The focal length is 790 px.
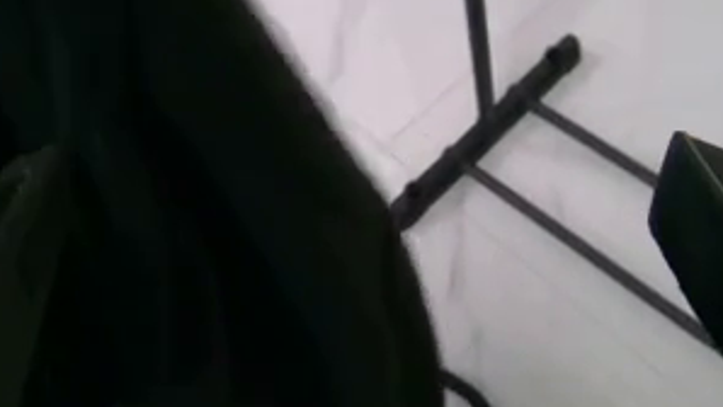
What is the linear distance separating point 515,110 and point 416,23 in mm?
267

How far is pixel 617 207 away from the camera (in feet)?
3.706

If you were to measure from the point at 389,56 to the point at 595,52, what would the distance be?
331 mm

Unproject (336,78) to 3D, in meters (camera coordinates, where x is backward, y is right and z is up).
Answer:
(-1.333, -0.046, 0.212)

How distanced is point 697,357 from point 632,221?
20.1 centimetres

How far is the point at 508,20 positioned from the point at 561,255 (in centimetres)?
43.7

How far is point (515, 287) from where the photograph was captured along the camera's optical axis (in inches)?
43.36

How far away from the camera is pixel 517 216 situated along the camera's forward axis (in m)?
1.149

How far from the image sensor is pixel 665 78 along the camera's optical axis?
1214 mm

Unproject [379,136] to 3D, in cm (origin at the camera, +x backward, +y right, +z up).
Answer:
(-126.3, 2.6, 10.7)

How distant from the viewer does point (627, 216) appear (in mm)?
1120

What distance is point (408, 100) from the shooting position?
1285 mm

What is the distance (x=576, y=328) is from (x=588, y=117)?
0.335 m

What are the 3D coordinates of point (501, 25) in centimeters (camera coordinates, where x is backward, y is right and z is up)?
(-132.4, 23.0, 29.8)

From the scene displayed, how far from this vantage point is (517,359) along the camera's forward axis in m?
1.056

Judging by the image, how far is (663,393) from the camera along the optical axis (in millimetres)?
1002

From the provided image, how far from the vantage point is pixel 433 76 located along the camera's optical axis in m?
1.300
